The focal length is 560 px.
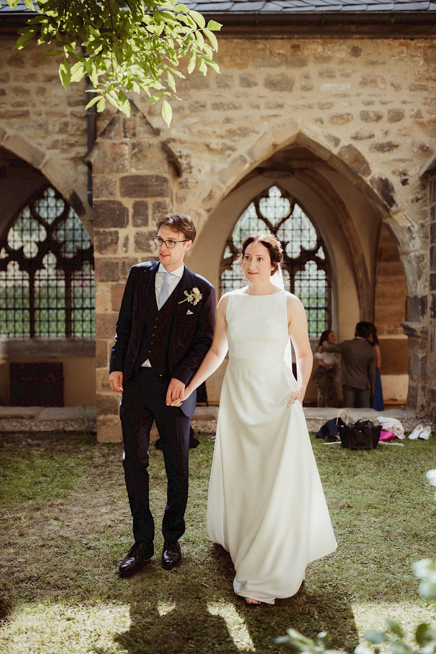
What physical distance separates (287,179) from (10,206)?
479 centimetres

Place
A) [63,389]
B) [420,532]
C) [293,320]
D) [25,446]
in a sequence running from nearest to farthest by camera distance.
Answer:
[293,320] < [420,532] < [25,446] < [63,389]

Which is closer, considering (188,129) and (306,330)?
(306,330)

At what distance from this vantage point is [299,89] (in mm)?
5965

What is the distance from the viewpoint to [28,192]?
9453 mm

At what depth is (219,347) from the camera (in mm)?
2904

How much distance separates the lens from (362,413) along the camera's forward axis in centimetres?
624

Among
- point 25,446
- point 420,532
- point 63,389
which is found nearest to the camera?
point 420,532

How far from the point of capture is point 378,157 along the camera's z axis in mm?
6039

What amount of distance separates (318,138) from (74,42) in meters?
3.90

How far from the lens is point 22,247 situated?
9719 mm

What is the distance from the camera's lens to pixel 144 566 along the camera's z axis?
2.91 metres

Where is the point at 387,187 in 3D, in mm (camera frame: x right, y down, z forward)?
(1839, -1515, 6074)

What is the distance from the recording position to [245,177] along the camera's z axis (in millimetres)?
9750

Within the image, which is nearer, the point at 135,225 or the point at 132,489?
the point at 132,489

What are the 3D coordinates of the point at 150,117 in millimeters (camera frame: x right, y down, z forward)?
(-718, -2217, 5926)

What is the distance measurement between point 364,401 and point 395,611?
5.46 m

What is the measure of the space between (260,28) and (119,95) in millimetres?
3823

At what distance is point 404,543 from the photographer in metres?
3.23

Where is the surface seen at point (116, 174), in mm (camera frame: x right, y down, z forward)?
(-1000, -1494, 5492)

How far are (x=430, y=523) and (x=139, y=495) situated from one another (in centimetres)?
190

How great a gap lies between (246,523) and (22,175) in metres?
8.27

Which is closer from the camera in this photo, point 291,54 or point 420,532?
point 420,532
